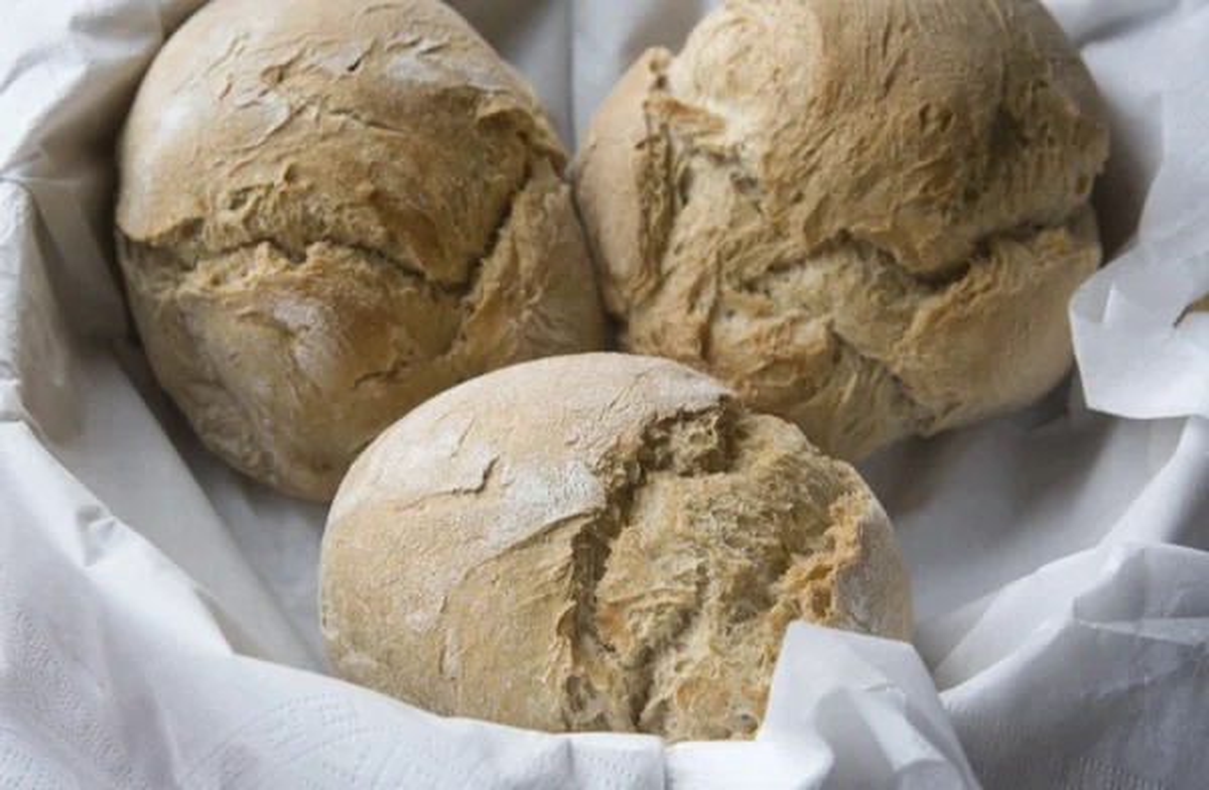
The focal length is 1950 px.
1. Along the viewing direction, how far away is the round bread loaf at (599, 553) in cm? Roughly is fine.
35 cm.
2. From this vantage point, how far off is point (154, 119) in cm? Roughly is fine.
Approximately 42 cm.
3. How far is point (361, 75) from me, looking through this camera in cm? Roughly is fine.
42 cm from the camera.
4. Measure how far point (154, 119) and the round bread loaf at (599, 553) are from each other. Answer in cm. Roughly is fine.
I'd say 15 cm.
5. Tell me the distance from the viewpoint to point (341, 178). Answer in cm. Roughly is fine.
41 cm from the camera.
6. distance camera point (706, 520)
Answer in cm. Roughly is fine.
It's roughly 35 cm from the lens.
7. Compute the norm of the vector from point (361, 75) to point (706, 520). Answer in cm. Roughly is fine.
Roughly 13 cm.
